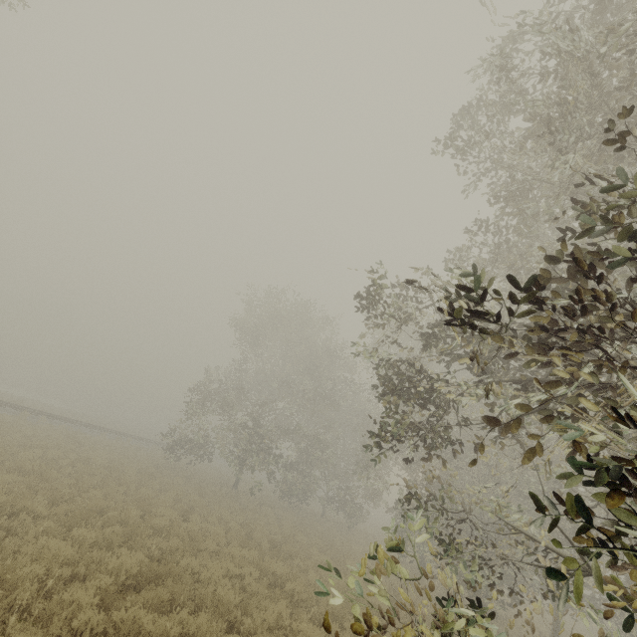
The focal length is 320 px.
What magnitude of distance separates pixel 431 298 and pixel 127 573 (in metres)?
9.41

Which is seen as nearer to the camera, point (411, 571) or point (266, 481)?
point (411, 571)

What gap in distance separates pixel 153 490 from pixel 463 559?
14888 mm

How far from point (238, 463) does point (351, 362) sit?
12.1m

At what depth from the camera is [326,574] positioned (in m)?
12.4

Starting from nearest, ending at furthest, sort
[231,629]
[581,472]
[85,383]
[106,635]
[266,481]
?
[581,472]
[106,635]
[231,629]
[266,481]
[85,383]

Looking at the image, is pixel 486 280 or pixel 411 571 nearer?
pixel 486 280

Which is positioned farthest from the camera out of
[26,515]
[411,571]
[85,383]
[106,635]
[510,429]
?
[85,383]

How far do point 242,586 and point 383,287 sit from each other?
30.3ft

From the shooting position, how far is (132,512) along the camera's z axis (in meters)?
10.7

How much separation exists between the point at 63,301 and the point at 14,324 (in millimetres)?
9357

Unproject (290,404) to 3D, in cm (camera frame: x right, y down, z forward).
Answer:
(-206, 624, 2308)

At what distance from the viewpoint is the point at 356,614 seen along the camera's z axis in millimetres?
2291

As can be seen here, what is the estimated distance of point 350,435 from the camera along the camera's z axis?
95.8ft

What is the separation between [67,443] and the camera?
61.7ft

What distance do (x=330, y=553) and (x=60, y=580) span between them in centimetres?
1305

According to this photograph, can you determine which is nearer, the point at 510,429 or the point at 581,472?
the point at 581,472

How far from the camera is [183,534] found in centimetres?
1095

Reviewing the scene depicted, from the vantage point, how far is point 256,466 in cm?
1978

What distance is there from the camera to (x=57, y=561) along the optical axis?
6.30 metres

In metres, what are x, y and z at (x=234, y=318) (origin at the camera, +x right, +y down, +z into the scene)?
(-7.29, 0.04, 27.62)
